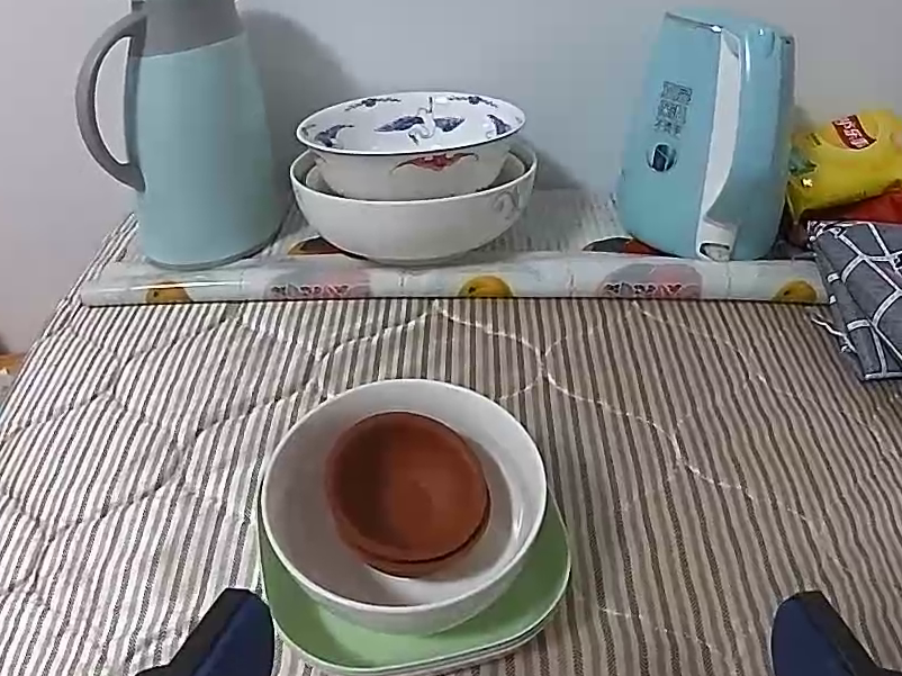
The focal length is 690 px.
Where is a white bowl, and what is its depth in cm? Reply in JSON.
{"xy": [424, 230], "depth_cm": 46.5}
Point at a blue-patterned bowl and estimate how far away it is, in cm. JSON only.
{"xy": [387, 164], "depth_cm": 44.8}
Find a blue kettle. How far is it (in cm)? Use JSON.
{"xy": [194, 108], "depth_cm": 43.8}
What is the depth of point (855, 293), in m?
0.469
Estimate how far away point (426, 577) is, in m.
0.288
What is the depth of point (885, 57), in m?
0.574
